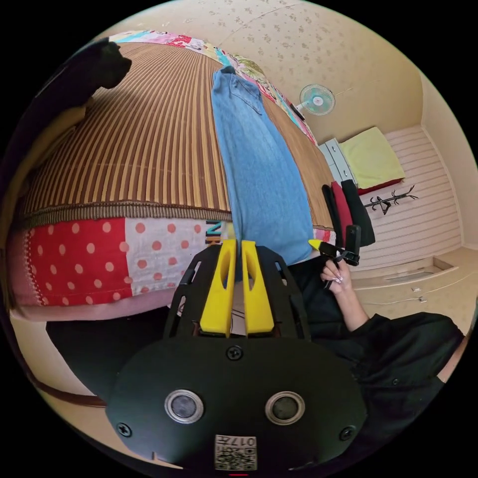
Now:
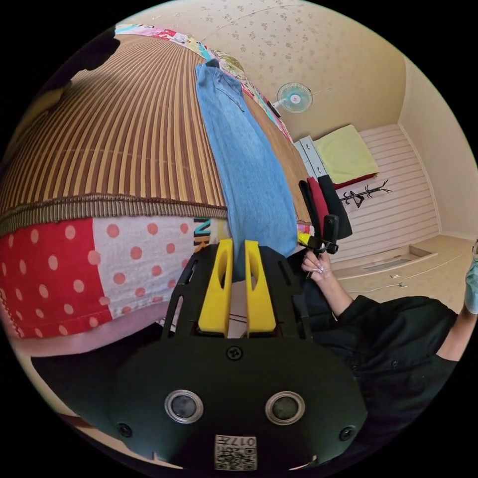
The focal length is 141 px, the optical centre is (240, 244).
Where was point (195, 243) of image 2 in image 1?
[206, 241]
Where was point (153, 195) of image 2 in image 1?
[173, 202]
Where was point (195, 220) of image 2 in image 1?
[207, 222]
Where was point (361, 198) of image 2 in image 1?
[387, 205]
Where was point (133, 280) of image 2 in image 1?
[153, 266]
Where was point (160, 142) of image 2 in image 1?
[179, 156]
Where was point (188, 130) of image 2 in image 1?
[205, 142]
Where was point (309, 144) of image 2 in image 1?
[335, 146]
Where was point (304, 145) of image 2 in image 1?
[330, 148]
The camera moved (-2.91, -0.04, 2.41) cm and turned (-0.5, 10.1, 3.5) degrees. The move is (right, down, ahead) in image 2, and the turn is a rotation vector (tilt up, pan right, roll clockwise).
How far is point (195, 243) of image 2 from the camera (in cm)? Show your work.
In image 1: (206, 241)
Lens distortion: small
Without the rotation = (206, 241) rotated by (0.5, -10.1, -3.5) degrees = (178, 243)
Parallax in x = 178 - 195 = -17 px
Pixels from centre = 178 - 240 = -62 px
Depth = (focal length * move right - pixels from centre * move ahead) / parallax = (141 * (-2.91) - (-62) * 2.41) / (-17) = (-410.31 - (-149.42)) / (-17) = -260.89 / (-17) = 15.3 cm
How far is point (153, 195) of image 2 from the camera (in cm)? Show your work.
In image 1: (173, 202)
Lens distortion: too large to triangulate
Depth: about 11.8 cm
